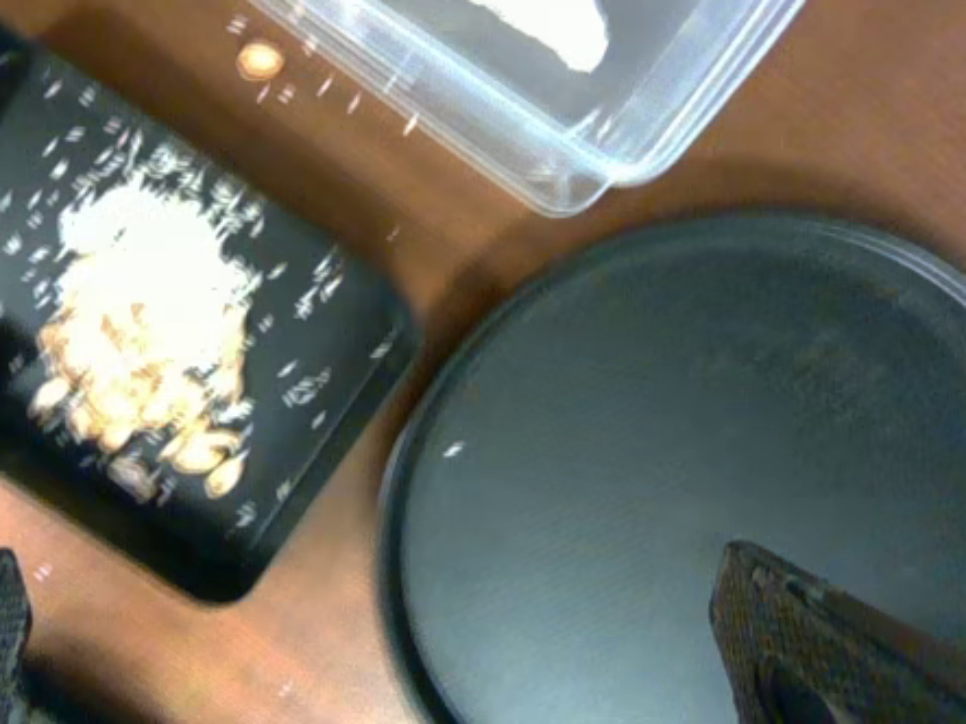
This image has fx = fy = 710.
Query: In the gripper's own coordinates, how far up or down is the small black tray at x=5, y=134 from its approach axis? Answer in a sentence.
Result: You need 4 mm up.
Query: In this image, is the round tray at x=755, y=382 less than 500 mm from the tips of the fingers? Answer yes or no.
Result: Yes
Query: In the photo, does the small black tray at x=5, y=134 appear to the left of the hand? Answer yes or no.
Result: Yes
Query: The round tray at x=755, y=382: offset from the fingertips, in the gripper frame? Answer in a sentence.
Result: The gripper should go 199 mm right, 114 mm down and 252 mm forward.
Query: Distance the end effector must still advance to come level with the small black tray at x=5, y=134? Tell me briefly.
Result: About 303 mm.
